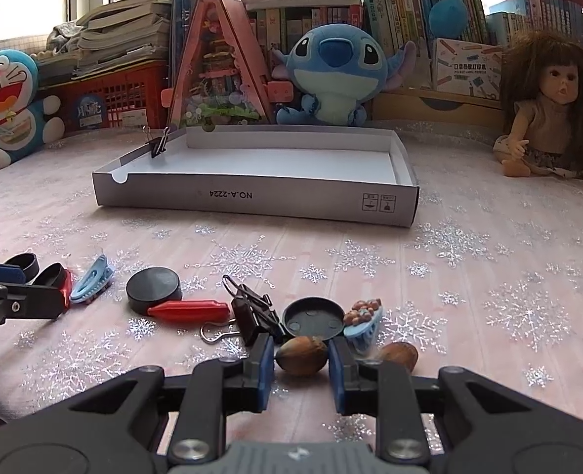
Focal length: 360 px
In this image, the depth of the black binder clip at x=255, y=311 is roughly 178 millimeters.
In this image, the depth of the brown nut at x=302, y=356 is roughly 145 millimeters.
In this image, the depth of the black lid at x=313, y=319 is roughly 192 millimeters.
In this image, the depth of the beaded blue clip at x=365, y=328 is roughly 172 millimeters.
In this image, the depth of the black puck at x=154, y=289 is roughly 200 millimeters.
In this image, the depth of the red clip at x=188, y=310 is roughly 188 millimeters.
